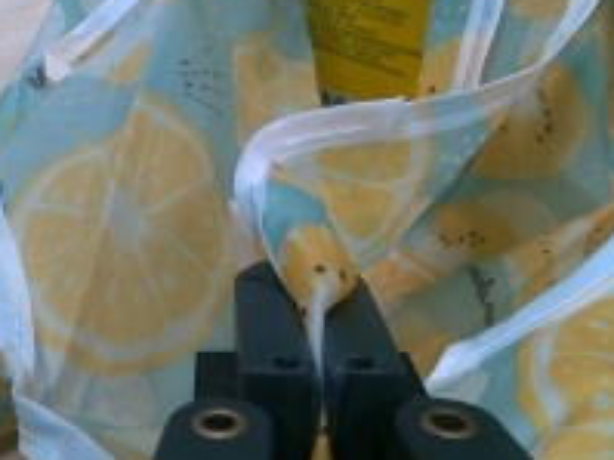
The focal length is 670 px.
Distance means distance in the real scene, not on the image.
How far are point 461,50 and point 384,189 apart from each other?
0.05 m

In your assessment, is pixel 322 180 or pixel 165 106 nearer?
pixel 322 180

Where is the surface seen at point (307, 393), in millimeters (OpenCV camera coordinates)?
(0, 20, 80)

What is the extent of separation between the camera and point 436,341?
0.16 meters

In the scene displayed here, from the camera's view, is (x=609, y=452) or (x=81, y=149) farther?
(x=81, y=149)

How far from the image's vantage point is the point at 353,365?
8.2 cm

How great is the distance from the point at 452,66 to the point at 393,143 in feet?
0.14

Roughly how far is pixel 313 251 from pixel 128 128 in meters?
0.06

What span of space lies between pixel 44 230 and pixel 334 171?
5.6 cm

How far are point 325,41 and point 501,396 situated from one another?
13.5 centimetres

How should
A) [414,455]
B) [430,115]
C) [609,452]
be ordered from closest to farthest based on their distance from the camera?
1. [414,455]
2. [609,452]
3. [430,115]

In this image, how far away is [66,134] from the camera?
0.431ft

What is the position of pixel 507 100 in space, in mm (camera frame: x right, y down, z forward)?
(34, -22, 123)

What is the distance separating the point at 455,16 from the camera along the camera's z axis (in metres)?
0.15

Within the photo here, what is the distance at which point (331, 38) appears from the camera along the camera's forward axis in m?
0.20

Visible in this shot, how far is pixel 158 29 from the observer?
143mm

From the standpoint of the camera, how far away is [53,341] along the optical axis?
4.60 inches

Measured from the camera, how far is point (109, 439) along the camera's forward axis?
0.12 meters

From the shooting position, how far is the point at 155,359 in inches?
5.28

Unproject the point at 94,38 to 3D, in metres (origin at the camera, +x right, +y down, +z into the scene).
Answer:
(-0.048, -0.043, 0.150)

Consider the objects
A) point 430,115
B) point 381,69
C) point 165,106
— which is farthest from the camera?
point 381,69

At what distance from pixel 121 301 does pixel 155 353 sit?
0.01 meters

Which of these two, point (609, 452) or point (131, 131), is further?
point (131, 131)
